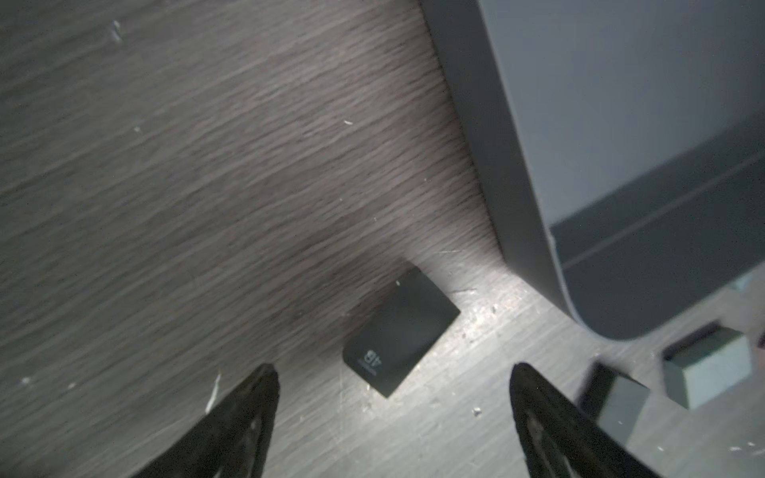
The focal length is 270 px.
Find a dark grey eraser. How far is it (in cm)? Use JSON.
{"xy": [614, 397], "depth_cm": 13.2}
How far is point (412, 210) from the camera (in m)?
0.111
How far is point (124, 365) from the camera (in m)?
0.095
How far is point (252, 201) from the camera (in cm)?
9.8
